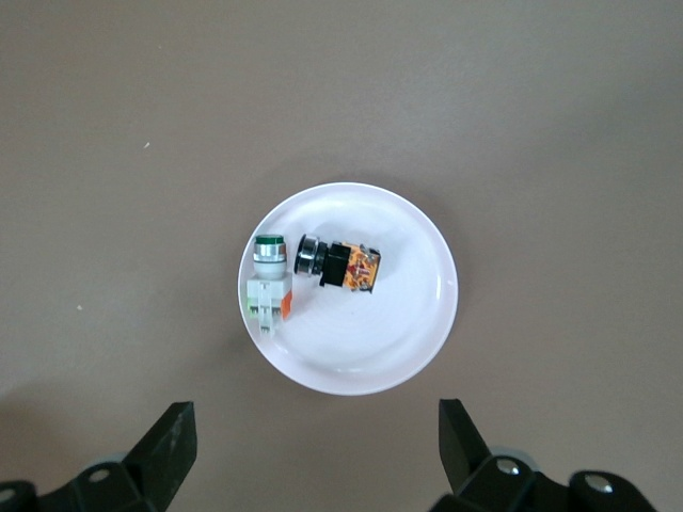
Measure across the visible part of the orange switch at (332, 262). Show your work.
True size ~ 6.7 cm
Edge pixels: (295, 256), (377, 271)
Size in the image = sqrt((377 - 295)**2 + (271 - 256)**2) = 83 px
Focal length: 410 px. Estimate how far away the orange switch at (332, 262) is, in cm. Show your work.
Distance = focal length * true size / size in the image = 410 * 6.7 / 83 = 33.1 cm
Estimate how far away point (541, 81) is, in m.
0.321
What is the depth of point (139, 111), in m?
0.348
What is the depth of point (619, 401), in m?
0.366
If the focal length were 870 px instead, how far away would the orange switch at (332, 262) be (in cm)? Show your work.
Distance = focal length * true size / size in the image = 870 * 6.7 / 83 = 70.2 cm
